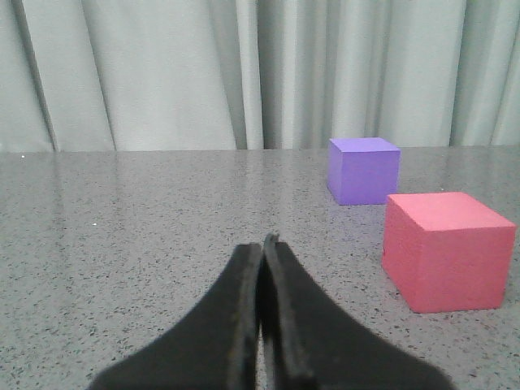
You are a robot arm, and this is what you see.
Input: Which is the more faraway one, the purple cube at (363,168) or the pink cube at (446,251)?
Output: the purple cube
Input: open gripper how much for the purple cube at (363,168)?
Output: 8.0cm
